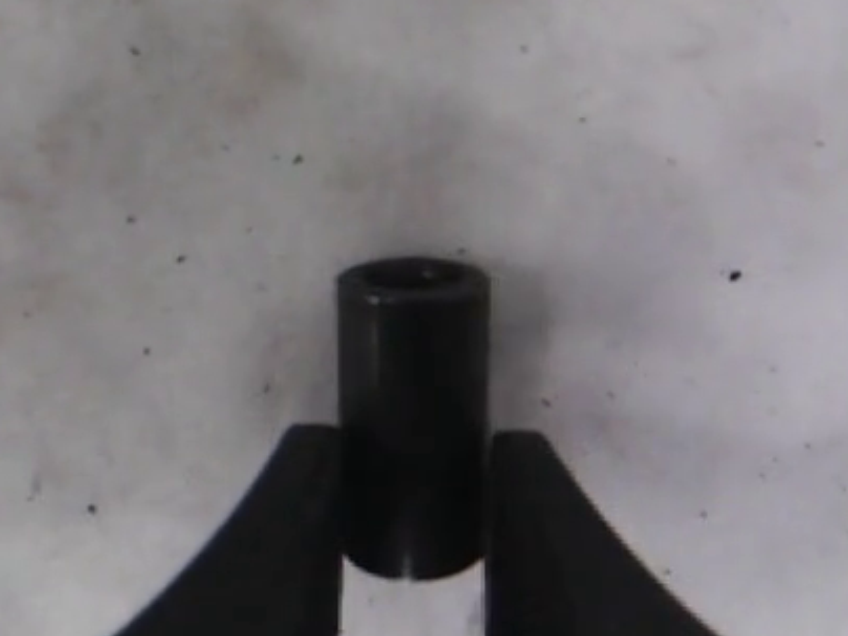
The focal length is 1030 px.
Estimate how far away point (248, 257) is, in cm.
12.7
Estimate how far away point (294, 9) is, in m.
0.123
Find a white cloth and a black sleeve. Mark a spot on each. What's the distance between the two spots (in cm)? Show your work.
White cloth: at (47, 66), depth ≈ 12.3 cm
Black sleeve: at (414, 359), depth ≈ 11.1 cm
Difference in the image plane ≈ 5.4 cm
Depth difference = 12.3 - 11.1 = 1.2 cm
Straight-line distance = sqrt(difference in the image plane^2 + depth difference^2) = sqrt(5.4^2 + 1.2^2) = 5.5 cm
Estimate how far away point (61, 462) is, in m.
0.129
